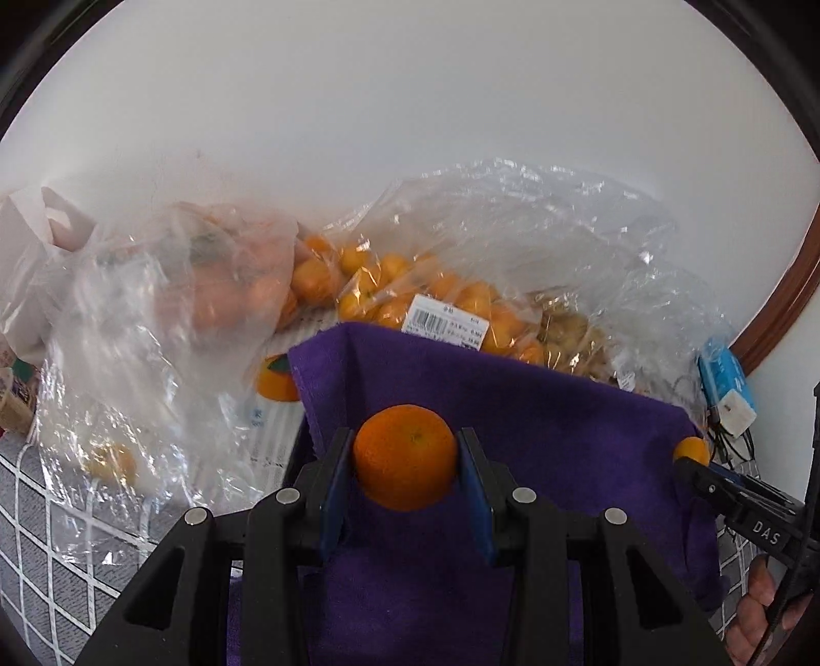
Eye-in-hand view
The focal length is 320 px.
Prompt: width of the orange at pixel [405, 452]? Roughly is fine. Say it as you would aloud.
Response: Four centimetres.

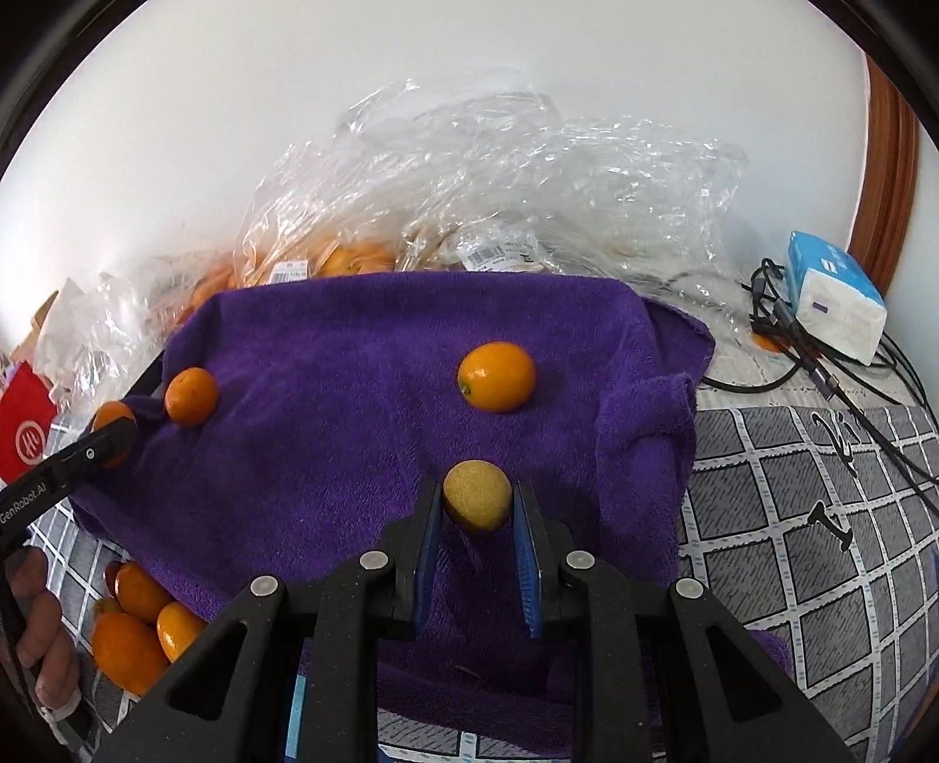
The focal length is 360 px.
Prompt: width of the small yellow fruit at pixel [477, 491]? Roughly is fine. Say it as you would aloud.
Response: Two centimetres.

